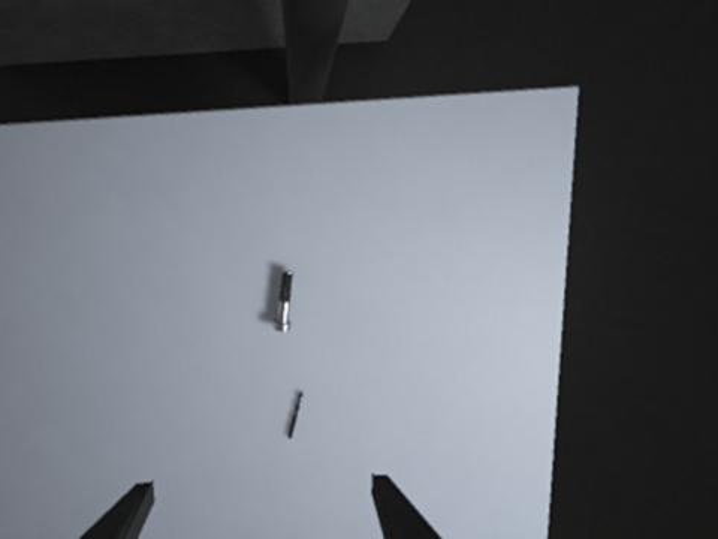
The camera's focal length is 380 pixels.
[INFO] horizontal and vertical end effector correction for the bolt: 0.004 m to the right and 0.001 m up
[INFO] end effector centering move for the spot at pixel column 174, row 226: 0.106 m to the left and 0.077 m up
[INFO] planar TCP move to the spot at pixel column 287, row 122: 0.009 m to the right and 0.176 m up
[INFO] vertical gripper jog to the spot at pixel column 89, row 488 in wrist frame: 0.223 m down
